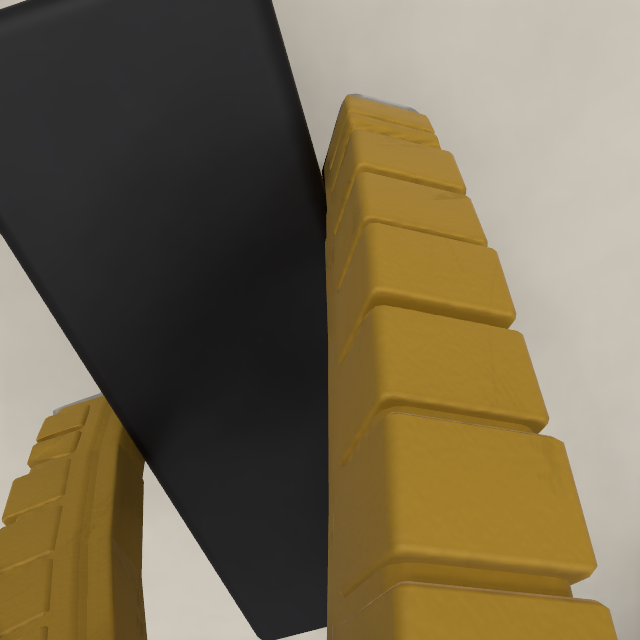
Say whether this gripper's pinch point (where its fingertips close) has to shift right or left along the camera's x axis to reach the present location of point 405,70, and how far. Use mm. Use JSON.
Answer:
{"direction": "right", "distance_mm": 29}

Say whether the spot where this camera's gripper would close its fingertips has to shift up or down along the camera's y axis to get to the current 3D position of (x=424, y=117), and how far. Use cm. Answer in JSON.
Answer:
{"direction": "up", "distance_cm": 4.9}

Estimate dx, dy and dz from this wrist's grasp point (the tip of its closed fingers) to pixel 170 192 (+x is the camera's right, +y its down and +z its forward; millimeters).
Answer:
(-23, -34, -40)

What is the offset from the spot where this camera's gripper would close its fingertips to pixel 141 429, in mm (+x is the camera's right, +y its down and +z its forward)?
(-37, 13, -12)

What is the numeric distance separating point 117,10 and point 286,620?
0.542 feet

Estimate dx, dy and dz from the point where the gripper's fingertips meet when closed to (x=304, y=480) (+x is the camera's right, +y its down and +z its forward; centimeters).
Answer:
(0.0, 2.9, 0.1)

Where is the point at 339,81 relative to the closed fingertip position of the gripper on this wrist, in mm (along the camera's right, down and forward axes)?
(10, -82, 27)

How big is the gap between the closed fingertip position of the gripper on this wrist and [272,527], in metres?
0.045

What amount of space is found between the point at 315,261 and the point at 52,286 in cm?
5.1

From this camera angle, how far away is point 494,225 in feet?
0.640

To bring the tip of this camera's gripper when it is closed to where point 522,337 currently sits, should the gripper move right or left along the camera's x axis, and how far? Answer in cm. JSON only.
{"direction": "right", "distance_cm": 2.5}

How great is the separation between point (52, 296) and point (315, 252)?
0.052 metres

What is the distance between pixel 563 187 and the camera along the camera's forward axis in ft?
0.621

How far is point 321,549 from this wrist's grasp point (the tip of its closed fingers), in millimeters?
55

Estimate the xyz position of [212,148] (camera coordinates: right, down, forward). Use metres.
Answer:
(-0.019, -0.030, 0.098)

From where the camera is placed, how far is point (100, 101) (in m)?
0.092

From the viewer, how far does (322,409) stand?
0.428ft

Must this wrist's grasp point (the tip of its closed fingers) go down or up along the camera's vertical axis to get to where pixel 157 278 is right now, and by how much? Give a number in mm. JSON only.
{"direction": "up", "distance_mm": 20}

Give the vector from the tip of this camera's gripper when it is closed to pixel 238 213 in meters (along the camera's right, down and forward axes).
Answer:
(-0.011, -0.031, -0.037)

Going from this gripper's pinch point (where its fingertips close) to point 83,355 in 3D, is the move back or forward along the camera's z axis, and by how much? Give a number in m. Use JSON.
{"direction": "back", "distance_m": 0.024}
